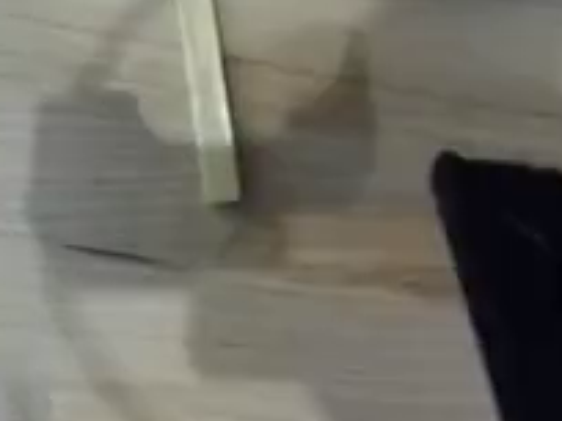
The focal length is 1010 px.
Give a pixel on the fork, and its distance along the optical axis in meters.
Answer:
[194,12], 0.300 meters

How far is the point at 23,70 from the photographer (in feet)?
1.003

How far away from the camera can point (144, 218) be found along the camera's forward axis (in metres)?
0.311

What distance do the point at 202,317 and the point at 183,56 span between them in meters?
0.081

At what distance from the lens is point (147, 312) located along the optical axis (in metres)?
0.315

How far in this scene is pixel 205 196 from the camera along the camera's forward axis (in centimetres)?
30.9

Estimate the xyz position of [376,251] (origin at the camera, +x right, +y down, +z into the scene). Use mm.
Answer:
(28, 12, 310)

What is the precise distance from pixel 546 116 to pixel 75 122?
0.464 ft

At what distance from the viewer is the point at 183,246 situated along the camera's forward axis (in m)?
0.312

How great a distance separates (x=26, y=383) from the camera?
31.9 centimetres

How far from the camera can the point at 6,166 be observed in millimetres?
310

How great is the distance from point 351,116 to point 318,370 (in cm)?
7.8

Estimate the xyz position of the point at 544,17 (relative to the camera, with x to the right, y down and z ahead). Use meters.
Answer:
(0.077, -0.057, 0.300)

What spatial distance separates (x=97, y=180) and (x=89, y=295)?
3.6 cm

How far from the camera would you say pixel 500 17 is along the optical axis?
0.300 metres
